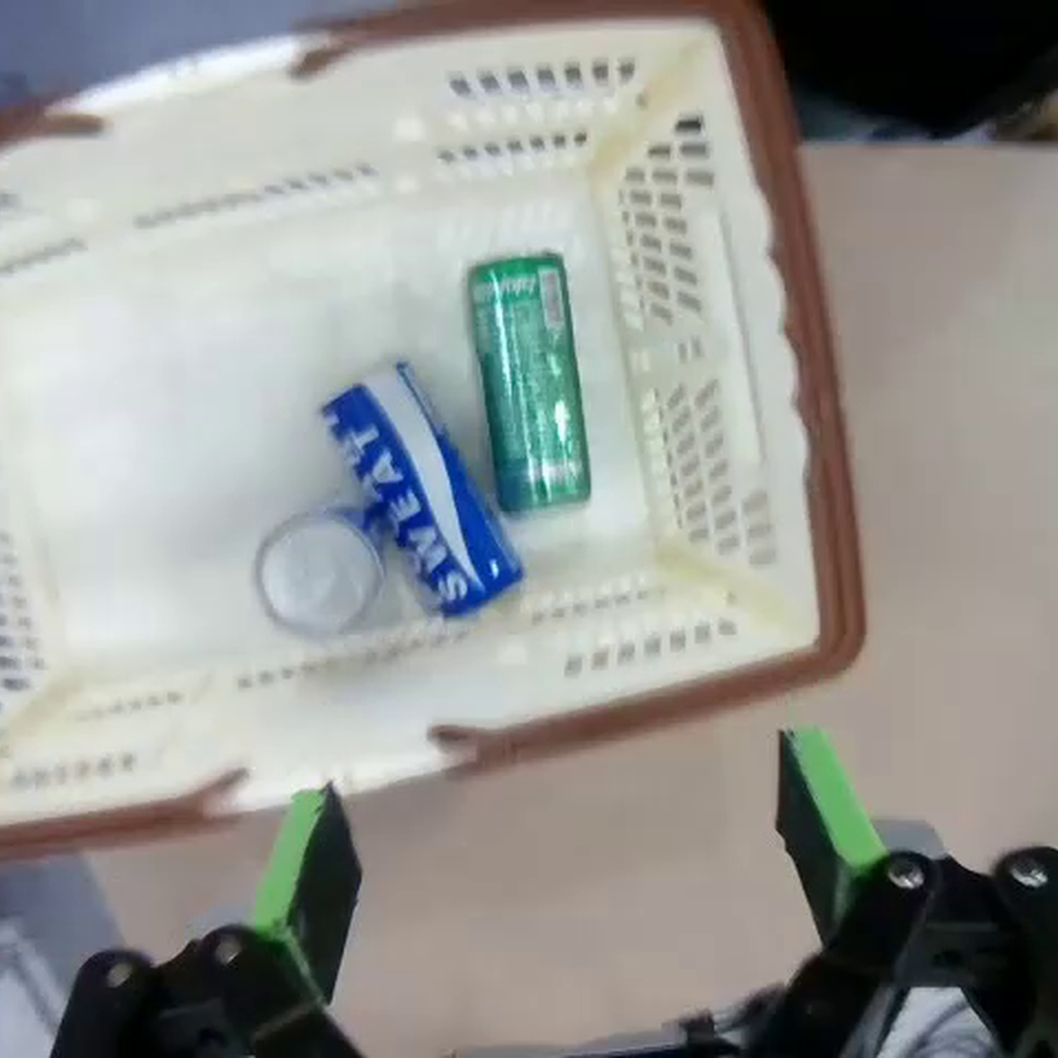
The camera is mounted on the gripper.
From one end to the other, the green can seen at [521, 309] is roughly 0.130 metres.
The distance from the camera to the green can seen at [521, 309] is 0.394 metres.
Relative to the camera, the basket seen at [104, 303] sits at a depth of 0.388 metres.
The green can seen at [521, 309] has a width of 0.049 metres.
